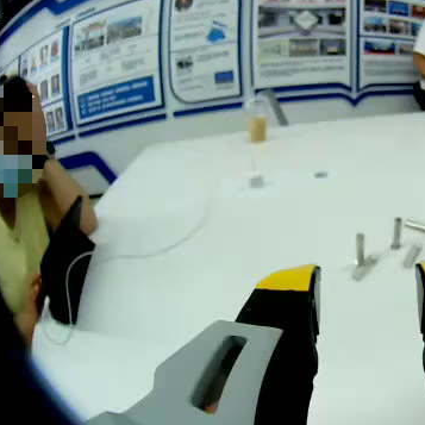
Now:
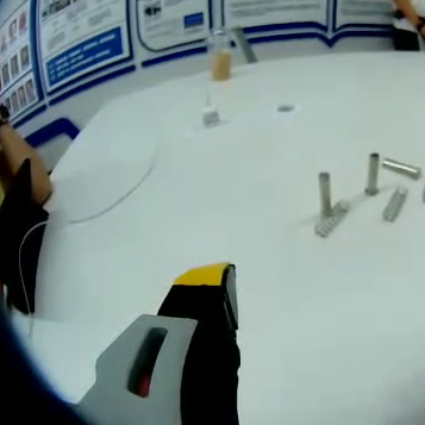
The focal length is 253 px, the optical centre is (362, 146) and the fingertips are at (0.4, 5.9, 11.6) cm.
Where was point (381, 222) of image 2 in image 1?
[402, 269]
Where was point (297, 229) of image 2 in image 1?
[336, 274]
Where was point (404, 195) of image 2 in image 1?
[420, 248]
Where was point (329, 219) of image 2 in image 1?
[362, 267]
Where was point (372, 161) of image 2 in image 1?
[396, 223]
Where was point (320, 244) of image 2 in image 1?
[356, 287]
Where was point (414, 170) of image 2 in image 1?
out of view
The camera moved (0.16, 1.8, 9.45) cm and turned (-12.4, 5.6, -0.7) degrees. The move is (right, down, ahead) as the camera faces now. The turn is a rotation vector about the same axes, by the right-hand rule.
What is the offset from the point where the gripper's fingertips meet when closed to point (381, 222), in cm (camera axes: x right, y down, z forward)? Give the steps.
Match in image 1: (402, 269)
Lens distortion: too large to triangulate
Depth by eye ≈ 28.7 cm
Right of the camera ≈ 2.2 cm
Down from the camera ≈ 8.8 cm
From the fingertips = (right, down, depth) - fingertips = (2.2, 8.8, 28.7) - (0.4, 5.9, 11.6) = (1.8, 2.9, 17.1) cm
Would closing now pinch that exact spot? no
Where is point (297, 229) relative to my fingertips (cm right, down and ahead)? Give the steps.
Match in image 1: (336, 274)
Lens distortion: too large to triangulate
Depth by eye ≈ 26.9 cm
Right of the camera ≈ -7.4 cm
Down from the camera ≈ 9.3 cm
From the fingertips = (right, down, depth) - fingertips = (-7.4, 9.3, 26.9) - (0.4, 5.9, 11.6) = (-7.8, 3.4, 15.3) cm
Would closing now pinch that exact spot? no
